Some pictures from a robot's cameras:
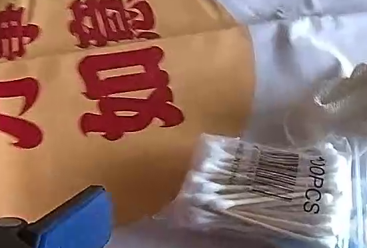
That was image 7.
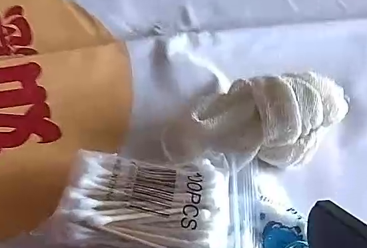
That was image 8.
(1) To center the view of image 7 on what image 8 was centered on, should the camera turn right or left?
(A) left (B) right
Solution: B
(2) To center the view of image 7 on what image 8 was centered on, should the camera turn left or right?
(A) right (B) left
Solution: A
